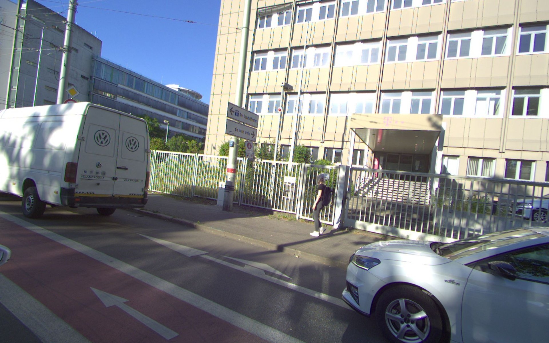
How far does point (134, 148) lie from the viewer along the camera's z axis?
6.66 meters

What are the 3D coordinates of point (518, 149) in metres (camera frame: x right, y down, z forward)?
(17.97, -2.14, 20.86)

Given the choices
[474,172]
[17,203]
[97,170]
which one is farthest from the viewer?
[474,172]

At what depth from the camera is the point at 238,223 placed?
853 centimetres

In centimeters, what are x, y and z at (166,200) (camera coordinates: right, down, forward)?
(-455, 84, 1179)

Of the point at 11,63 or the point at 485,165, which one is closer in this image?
the point at 485,165

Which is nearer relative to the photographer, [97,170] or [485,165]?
[97,170]

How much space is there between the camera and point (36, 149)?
632cm

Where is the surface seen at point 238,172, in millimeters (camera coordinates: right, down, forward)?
(-1524, -246, 11374)

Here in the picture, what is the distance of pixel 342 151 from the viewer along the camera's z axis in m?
26.9

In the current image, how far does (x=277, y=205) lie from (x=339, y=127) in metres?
17.7

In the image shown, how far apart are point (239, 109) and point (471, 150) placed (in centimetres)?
2062

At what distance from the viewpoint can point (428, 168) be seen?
23.5 metres

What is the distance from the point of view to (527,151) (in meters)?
20.6

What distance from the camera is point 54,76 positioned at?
5188cm

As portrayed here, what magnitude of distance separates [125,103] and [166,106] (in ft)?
38.7

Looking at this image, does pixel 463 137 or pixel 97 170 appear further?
pixel 463 137

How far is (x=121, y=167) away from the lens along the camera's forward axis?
644 centimetres

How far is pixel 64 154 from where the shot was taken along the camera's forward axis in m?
5.73

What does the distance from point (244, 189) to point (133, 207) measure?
5318 millimetres

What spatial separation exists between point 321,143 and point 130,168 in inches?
894

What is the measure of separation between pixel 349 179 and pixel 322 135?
1890 cm

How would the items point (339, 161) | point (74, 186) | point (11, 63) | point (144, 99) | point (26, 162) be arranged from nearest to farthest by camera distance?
point (74, 186), point (26, 162), point (339, 161), point (11, 63), point (144, 99)
